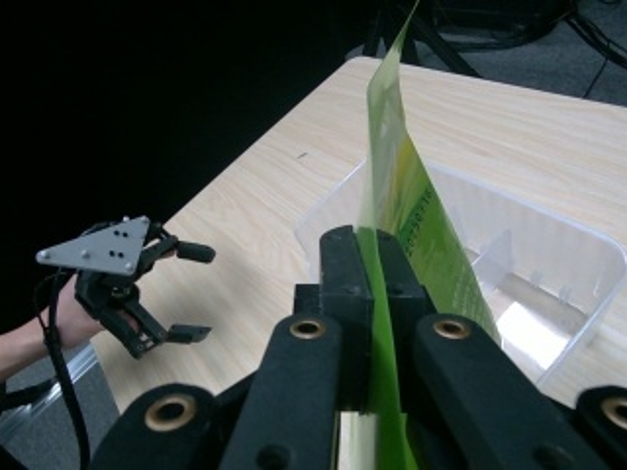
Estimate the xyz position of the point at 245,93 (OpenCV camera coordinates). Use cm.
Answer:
(-18.3, -38.4, 115.0)

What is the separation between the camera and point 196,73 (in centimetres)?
104.7

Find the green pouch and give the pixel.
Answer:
[402,196]

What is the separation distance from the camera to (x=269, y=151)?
0.658m

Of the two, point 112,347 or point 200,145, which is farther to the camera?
point 200,145

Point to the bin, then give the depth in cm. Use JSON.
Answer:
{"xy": [531, 284], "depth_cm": 36.6}

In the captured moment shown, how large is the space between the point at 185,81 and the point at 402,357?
108.4cm

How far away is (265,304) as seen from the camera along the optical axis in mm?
477

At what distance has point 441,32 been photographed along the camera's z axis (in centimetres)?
192.9

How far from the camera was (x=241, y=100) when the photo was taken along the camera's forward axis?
3.781 ft

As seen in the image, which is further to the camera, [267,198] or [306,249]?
[267,198]

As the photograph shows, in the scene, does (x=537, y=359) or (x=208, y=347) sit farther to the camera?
(x=208, y=347)

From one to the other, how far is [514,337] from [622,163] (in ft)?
0.704

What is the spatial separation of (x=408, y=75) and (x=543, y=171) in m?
0.282

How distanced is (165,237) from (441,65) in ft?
5.225

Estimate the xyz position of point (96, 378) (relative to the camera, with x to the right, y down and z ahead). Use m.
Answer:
(-0.741, 0.494, 1.449)

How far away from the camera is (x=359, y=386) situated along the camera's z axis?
0.083 metres

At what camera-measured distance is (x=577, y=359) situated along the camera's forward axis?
0.321 m

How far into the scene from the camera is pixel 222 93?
110.8 cm
